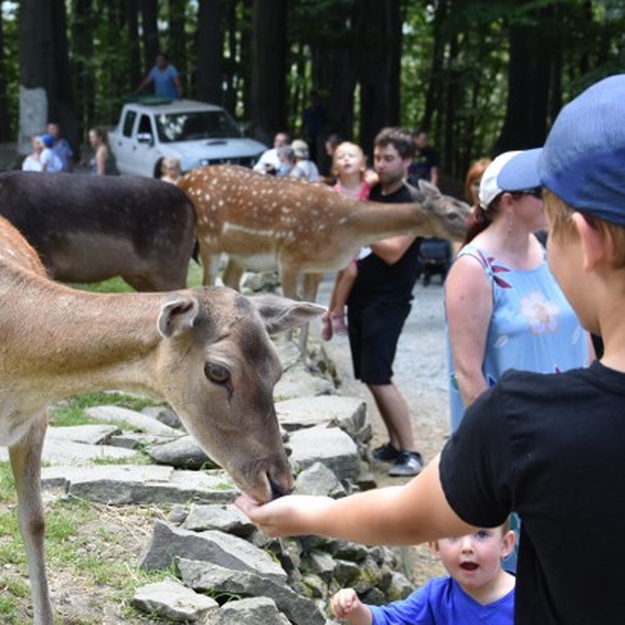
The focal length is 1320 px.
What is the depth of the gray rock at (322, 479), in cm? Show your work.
Opposite edges: (294, 491), (345, 490)
Physical span ≈ 27.3 cm
Apparent span = √((345 − 294)² + (491 − 490)²) = 51 px
Depth = focal length × physical span ÷ apparent span = 1320 × 27.3 ÷ 51 = 706.6 cm
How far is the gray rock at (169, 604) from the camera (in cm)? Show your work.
Opposite edges: (134, 589), (207, 614)
Physical span ≈ 31.1 cm
Apparent span = √((207 − 134)² + (614 − 589)²) = 77 px
Depth = focal length × physical span ÷ apparent span = 1320 × 31.1 ÷ 77 = 533.1 cm
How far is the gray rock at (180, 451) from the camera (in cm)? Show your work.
Opposite edges: (146, 452), (205, 453)
Physical span ≈ 33.3 cm
Apparent span = √((205 − 146)² + (453 − 452)²) = 59 px
Depth = focal length × physical span ÷ apparent span = 1320 × 33.3 ÷ 59 = 745.0 cm
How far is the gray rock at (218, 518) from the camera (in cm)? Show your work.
Opposite edges: (182, 521), (257, 530)
Physical span ≈ 35.0 cm
Apparent span = √((257 − 182)² + (530 − 521)²) = 76 px
Depth = focal length × physical span ÷ apparent span = 1320 × 35.0 ÷ 76 = 607.9 cm
